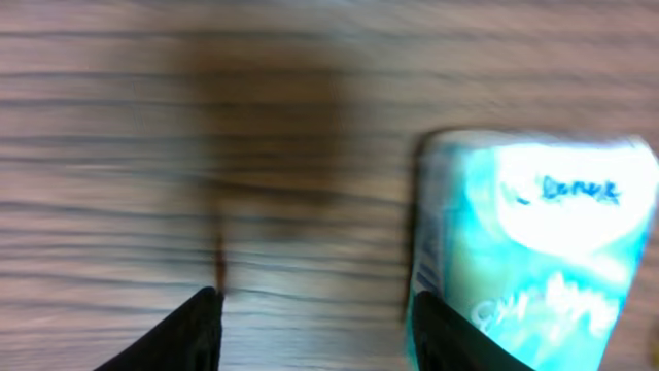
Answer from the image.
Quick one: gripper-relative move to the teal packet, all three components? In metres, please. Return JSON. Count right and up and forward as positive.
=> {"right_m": 0.062, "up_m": 0.030, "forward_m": 0.013}
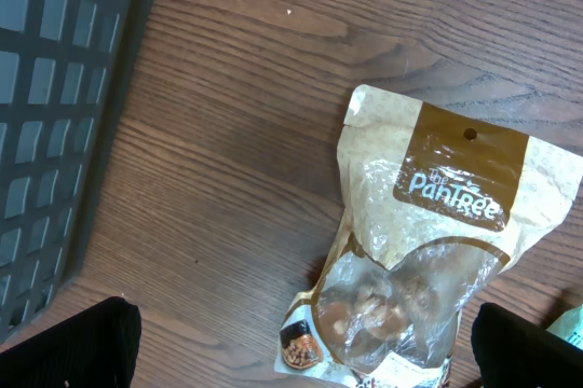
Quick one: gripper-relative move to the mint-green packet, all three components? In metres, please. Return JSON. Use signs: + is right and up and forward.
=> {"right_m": 0.180, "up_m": -0.104, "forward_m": 0.094}
